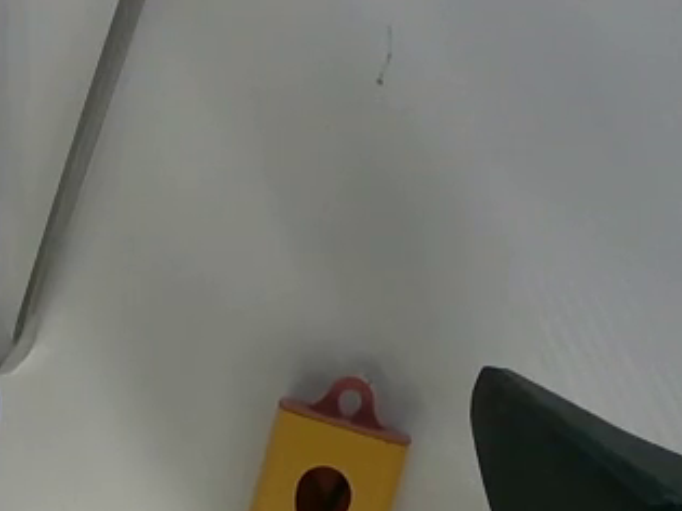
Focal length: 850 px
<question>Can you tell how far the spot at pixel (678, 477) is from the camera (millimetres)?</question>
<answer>99 mm</answer>
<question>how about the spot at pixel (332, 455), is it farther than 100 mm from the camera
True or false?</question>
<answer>true</answer>
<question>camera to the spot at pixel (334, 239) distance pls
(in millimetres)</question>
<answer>345 mm</answer>
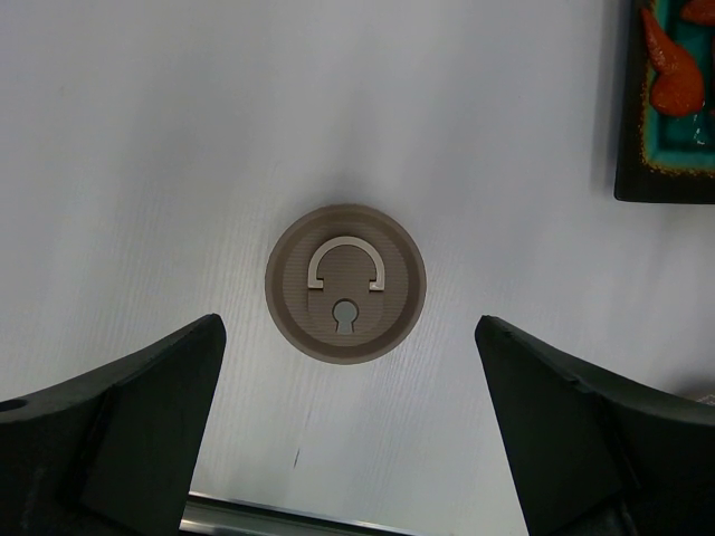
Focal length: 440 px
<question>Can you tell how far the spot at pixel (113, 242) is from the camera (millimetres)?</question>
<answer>313 mm</answer>
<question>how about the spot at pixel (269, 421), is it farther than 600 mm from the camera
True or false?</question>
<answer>false</answer>
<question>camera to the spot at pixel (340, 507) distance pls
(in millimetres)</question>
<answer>342 mm</answer>
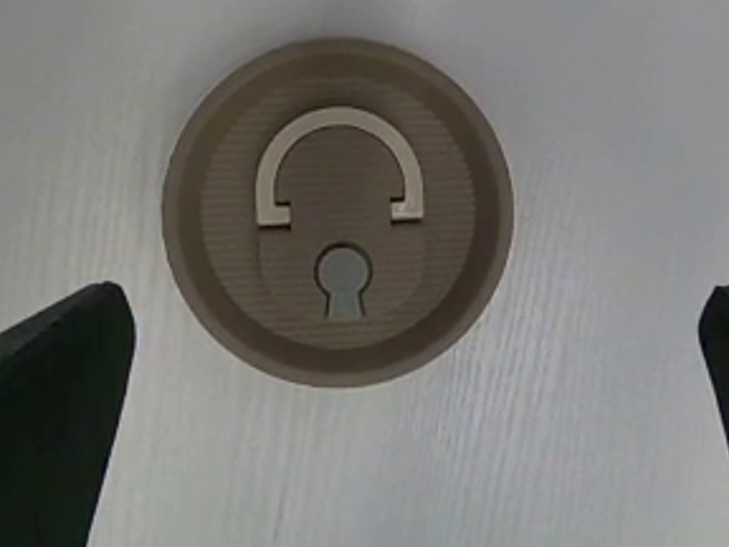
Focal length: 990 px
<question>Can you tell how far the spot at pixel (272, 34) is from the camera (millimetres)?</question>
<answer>332 mm</answer>
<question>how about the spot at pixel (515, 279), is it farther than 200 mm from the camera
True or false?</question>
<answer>true</answer>
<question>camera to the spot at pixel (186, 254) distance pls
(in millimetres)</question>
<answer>324 mm</answer>
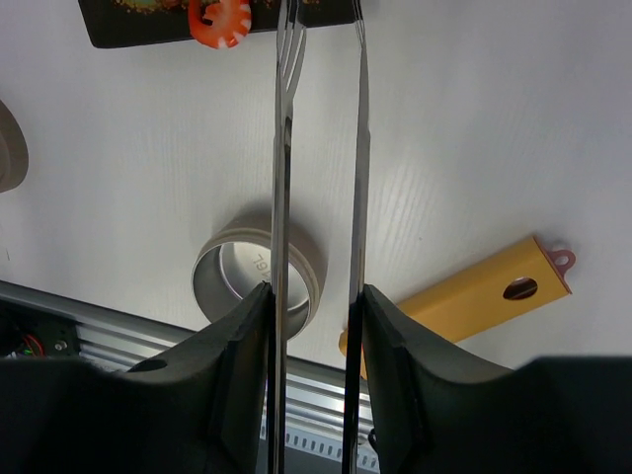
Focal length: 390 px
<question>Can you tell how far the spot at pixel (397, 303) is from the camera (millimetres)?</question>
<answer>367 mm</answer>
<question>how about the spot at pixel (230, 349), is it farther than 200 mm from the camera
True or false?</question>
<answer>false</answer>
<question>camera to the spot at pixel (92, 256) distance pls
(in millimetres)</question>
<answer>428 mm</answer>
